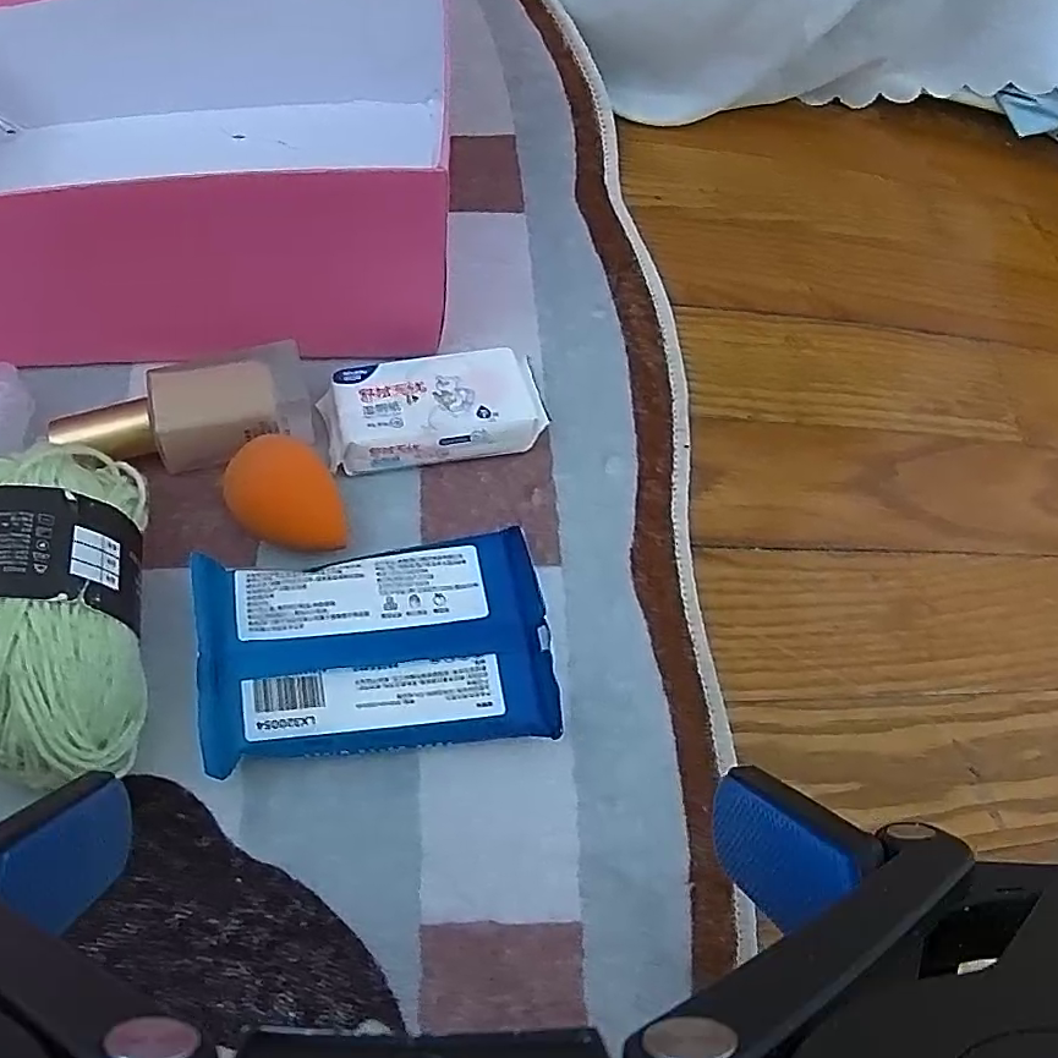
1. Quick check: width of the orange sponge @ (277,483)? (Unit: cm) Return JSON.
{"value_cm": 4.0}
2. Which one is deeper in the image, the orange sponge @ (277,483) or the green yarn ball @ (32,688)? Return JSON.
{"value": "orange sponge"}
